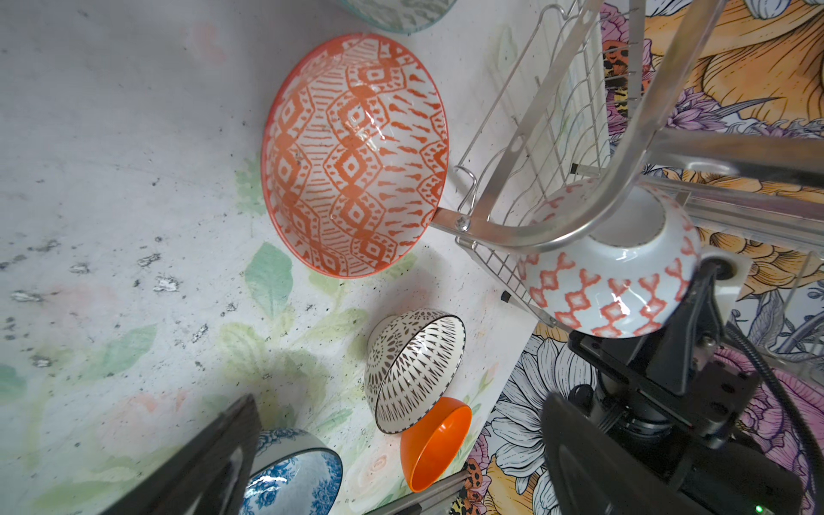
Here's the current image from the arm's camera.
**Identify which of the orange-white patterned bowl @ [356, 156] and the blue bowl @ [294, 477] is closer to the gripper's fingertips. Return JSON.**
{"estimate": "orange-white patterned bowl"}

**Is the black-and-white lattice bowl @ [414, 370] down or up from the orange-white patterned bowl @ [356, 156], going by the image? Return JSON.**
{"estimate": "down"}

**left or right: the black-and-white lattice bowl @ [414, 370] position relative to gripper in the image? Return JSON.**
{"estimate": "right"}

**Would getting the orange-white patterned bowl @ [356, 156] to the black-and-white lattice bowl @ [414, 370] involve moving it closer to the camera or farther from the camera? Return JSON.**
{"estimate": "farther"}

